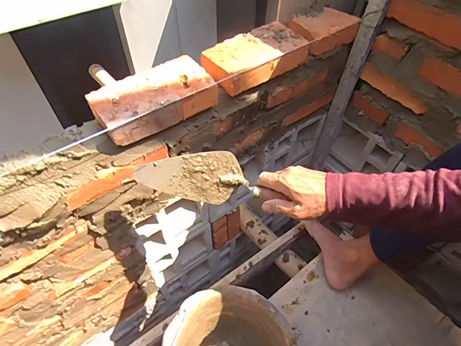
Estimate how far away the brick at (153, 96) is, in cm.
50.4
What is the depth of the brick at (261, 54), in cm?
57.9
